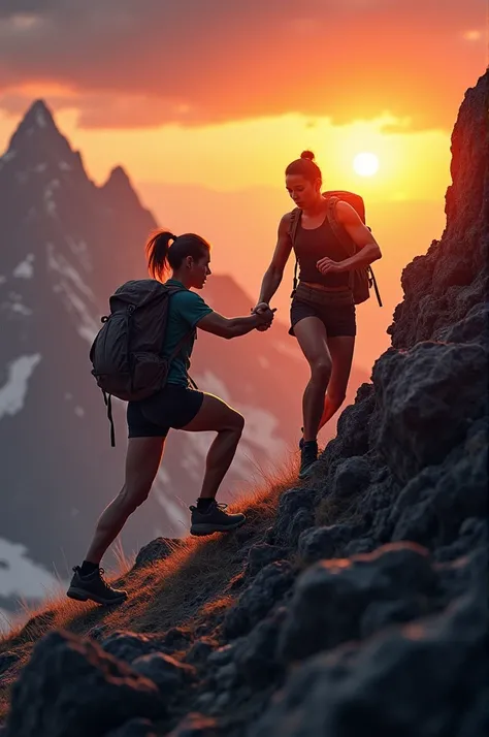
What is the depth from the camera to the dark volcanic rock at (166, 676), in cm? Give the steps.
Edges: (142, 655), (184, 688)
Actual span parallel to the image plane ≈ 30.9 cm
Apparent span = √((184 − 142)² + (688 − 655)²) = 53 px
Focal length ≈ 1030 px
Depth = focal length × actual span / apparent span = 1030 × 30.9 / 53 = 600.5 cm
